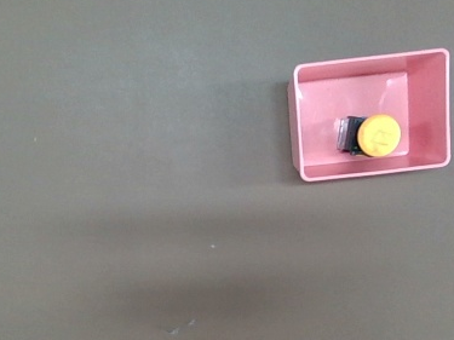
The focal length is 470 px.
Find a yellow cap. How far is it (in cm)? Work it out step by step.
Pixel: (379, 130)
Endpoints: (357, 135), (400, 135)
Size in the image = 400 − 357 = 43 px
Physical size ≈ 3.9 cm
Depth = focal length × physical size / size in the image = 470 × 3.9 / 43 = 42.6 cm
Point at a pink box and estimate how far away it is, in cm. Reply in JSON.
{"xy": [403, 87], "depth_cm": 49.8}
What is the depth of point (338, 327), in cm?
55.2
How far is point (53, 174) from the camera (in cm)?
52.0
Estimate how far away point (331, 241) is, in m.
0.533
